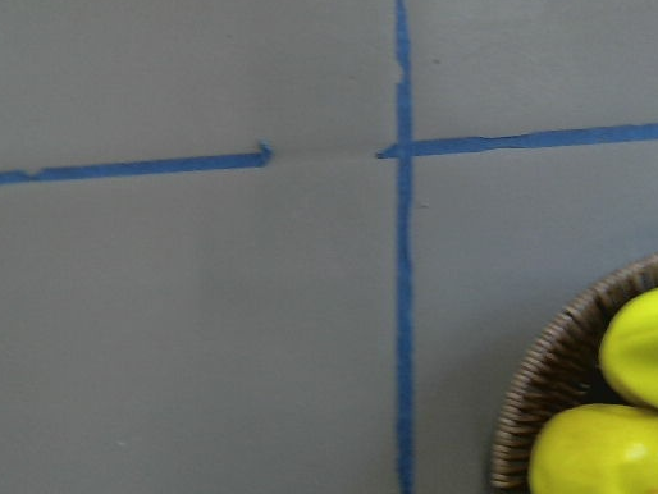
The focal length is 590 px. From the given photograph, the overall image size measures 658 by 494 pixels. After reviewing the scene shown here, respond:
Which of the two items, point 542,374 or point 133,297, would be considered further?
point 133,297

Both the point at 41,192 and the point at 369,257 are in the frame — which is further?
the point at 41,192

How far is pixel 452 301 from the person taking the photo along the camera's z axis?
35.1 centimetres

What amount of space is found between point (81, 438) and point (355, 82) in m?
0.291

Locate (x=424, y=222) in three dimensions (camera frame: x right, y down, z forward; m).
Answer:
(0.058, -0.015, 0.363)

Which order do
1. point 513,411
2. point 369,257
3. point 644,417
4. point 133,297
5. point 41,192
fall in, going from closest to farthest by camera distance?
1. point 644,417
2. point 513,411
3. point 369,257
4. point 133,297
5. point 41,192

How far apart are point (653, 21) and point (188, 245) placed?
31.9 centimetres

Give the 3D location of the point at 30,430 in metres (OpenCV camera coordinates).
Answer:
(-0.197, 0.121, 0.386)

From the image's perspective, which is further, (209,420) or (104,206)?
(104,206)

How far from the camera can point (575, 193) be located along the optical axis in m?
0.349

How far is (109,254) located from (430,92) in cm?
23.8

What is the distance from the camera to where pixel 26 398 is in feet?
1.283

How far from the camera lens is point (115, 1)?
436 mm

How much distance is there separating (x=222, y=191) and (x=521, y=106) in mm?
197

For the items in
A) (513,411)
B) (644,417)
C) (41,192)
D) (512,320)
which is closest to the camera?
(644,417)

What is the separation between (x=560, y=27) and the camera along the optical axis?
369 mm

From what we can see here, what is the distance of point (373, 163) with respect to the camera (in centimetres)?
37.6

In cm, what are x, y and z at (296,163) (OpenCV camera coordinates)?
(-2.1, -5.5, 38.5)

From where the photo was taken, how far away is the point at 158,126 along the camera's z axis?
41.0 cm

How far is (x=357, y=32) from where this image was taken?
394 millimetres

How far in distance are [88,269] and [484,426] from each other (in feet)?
0.895

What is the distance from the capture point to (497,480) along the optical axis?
0.291 meters

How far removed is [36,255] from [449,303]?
28.3 cm
